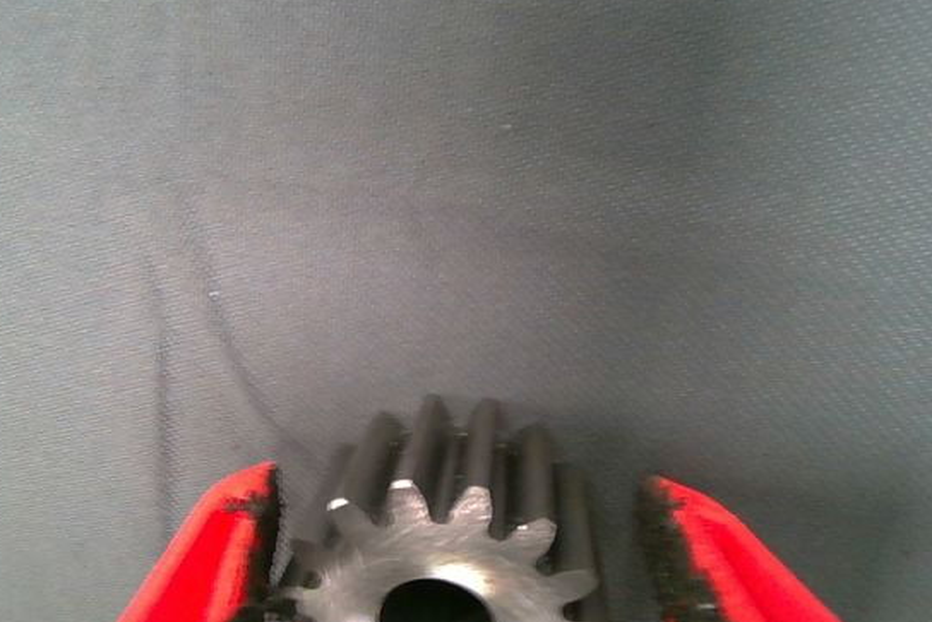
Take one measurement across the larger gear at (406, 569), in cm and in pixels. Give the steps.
Physical size ≈ 3.6 cm
Edges: (290, 569), (595, 569)
Size in pixels = 595 - 290 = 305 px
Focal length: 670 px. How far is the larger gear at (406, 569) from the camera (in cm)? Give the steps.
Distance = focal length * physical size / size in pixels = 670 * 3.6 / 305 = 7.9 cm
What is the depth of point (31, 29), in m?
0.10
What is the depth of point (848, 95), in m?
0.08
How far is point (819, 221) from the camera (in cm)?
8.6
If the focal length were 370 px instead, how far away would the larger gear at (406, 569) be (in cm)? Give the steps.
Distance = focal length * physical size / size in pixels = 370 * 3.6 / 305 = 4.4 cm
